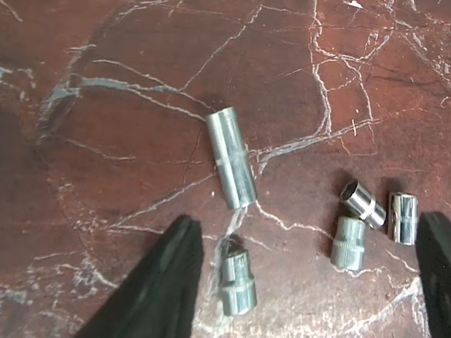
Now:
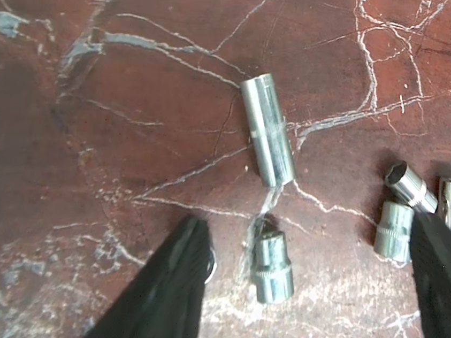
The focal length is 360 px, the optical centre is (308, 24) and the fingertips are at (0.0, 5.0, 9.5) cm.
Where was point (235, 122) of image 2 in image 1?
[202, 152]
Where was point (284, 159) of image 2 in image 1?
[247, 183]
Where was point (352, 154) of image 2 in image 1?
[309, 176]
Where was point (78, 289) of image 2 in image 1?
[58, 315]
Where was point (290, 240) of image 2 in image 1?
[254, 257]
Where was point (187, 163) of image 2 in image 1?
[158, 192]
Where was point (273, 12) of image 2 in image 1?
[235, 51]
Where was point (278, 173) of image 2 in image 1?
[241, 196]
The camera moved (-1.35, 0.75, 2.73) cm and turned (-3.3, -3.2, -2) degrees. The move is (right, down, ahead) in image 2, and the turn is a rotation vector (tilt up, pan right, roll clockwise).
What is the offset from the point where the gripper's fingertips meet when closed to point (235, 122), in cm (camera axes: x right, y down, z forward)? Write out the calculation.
Match in image 1: (202, 152)
Lens distortion: small
Corrected for the turn = (202, 152) rotated by (3.3, 3.2, 2) degrees = (221, 124)
Shift in x = 221 - 235 = -14 px
Pixels from centre = 221 - 308 = -87 px
Depth = (focal length × move right - pixels from centre × move ahead) / shift = (360 × (-1.35) - (-87) × 2.73) / (-14) = (-486 - (-237.51)) / (-14) = -248.49 / (-14) = 17.7 cm
Right of the camera ≈ -3.6 cm
Down from the camera ≈ 4.5 cm
Offset = (right, down, depth) - fingertips = (-3.6, 4.5, 17.7) - (0.0, 5.0, 9.5) = (-3.6, -0.5, 8.2) cm
Between the fingers? no
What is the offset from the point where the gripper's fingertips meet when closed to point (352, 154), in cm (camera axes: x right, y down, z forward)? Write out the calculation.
Match in image 1: (309, 176)
Lens distortion: small
Corrected for the turn = (309, 176) rotated by (3.3, 3.2, 2) degrees = (324, 153)
Shift in x = 324 - 352 = -28 px
Pixels from centre = 324 - 308 = 16 px
Depth = (focal length × move right - pixels from centre × move ahead) / shift = (360 × (-1.35) - 16 × 2.73) / (-28) = (-486 - 43.68) / (-28) = -529.68 / (-28) = 18.9 cm
Right of the camera ≈ 2.3 cm
Down from the camera ≈ 6.4 cm
Offset = (right, down, depth) - fingertips = (2.3, 6.4, 18.9) - (0.0, 5.0, 9.5) = (2.3, 1.4, 9.4) cm
Between the fingers? no
